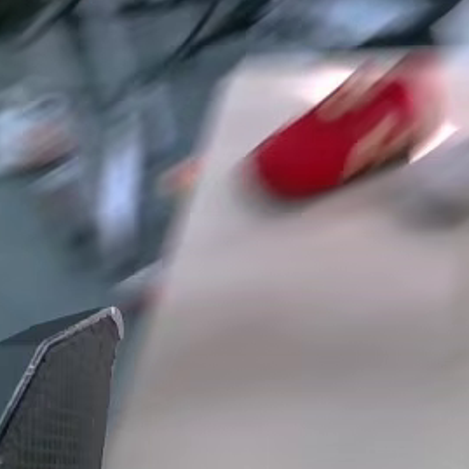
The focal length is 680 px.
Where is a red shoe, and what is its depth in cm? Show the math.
Location: (368, 122)
Endpoints: (328, 97), (381, 166)
Span in the image = sqrt((381 - 328)**2 + (166 - 97)**2) = 87 px
Real span ~ 6.4 cm
Depth = focal length * real span / span in the image = 680 * 6.4 / 87 = 50.0 cm
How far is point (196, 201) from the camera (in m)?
0.504
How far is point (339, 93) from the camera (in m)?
0.500
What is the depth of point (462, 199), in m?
0.465
